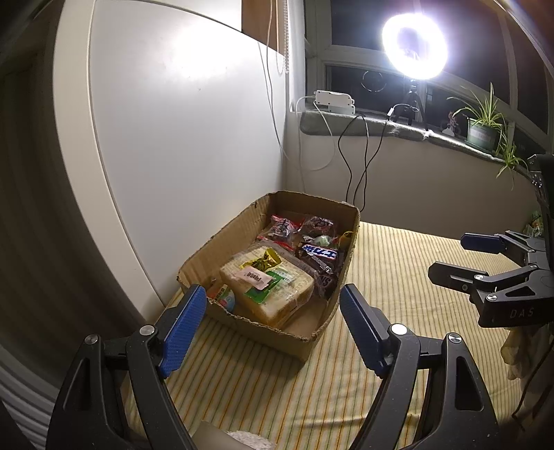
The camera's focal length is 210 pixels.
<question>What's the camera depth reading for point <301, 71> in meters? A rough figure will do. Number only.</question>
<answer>0.69</answer>
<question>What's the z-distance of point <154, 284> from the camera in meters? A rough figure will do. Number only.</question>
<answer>0.24</answer>
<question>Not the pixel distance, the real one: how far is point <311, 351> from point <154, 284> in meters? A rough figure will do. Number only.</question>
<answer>0.20</answer>
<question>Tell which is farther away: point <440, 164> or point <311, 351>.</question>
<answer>point <440, 164></answer>
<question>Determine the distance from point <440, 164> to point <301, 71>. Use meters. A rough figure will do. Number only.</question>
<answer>0.64</answer>
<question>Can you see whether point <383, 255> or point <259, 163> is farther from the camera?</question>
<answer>point <259, 163></answer>
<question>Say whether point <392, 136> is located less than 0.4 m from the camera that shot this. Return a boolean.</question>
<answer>false</answer>
